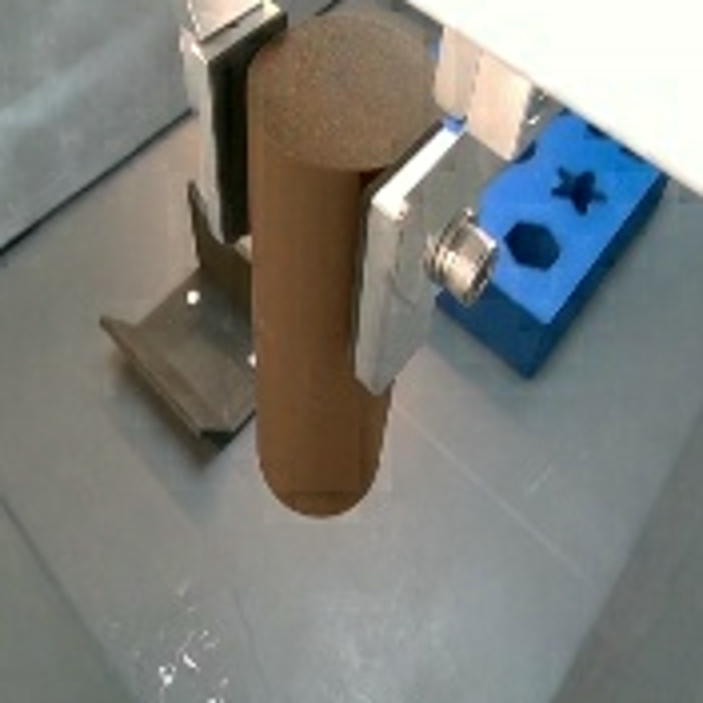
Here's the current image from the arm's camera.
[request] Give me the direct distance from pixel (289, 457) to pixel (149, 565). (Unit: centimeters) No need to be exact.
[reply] 28 cm
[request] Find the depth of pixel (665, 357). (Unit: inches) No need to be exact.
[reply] 21 in
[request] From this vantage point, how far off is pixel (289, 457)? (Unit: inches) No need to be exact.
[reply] 7 in
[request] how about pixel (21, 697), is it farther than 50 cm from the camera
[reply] no
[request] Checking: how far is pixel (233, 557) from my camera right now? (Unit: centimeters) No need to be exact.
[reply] 42 cm
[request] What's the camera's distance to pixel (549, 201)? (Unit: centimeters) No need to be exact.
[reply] 53 cm
